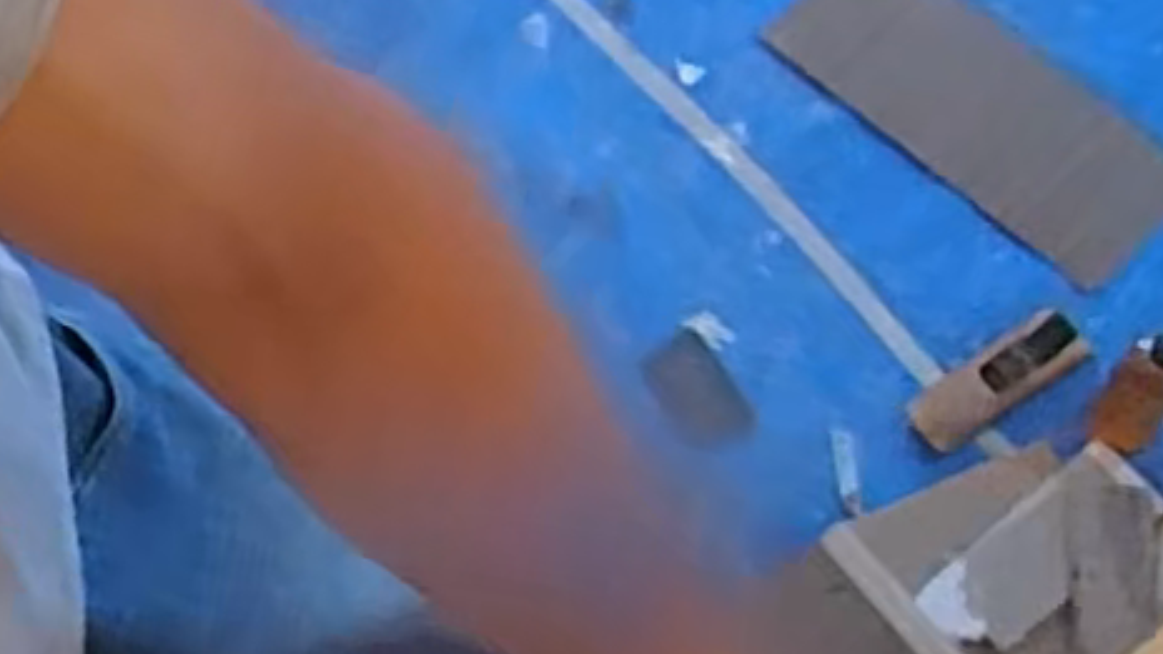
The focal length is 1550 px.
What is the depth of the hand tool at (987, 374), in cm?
134.7
